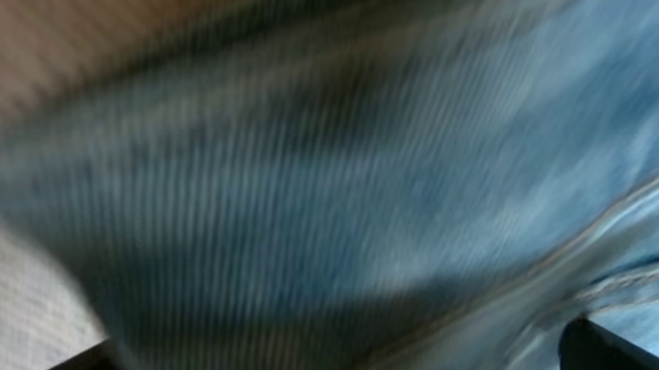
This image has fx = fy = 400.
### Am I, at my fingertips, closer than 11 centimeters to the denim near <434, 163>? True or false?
True

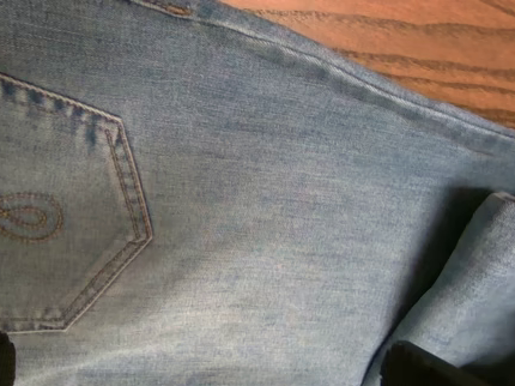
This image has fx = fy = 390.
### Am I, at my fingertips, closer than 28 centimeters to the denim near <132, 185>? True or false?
True

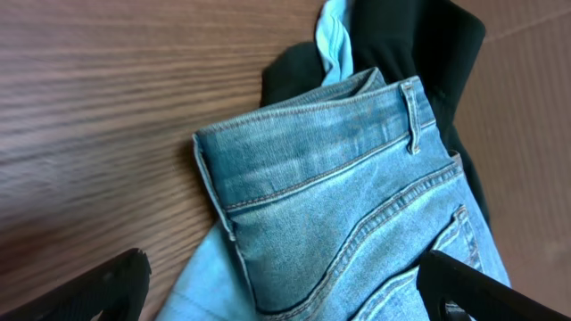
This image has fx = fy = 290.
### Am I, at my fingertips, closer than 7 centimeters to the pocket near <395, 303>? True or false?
False

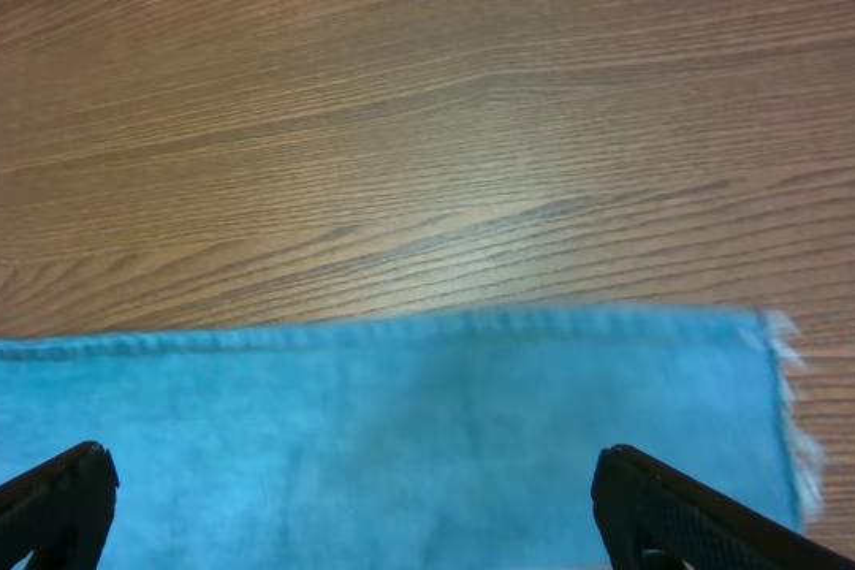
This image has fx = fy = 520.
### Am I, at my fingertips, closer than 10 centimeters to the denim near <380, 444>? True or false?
False

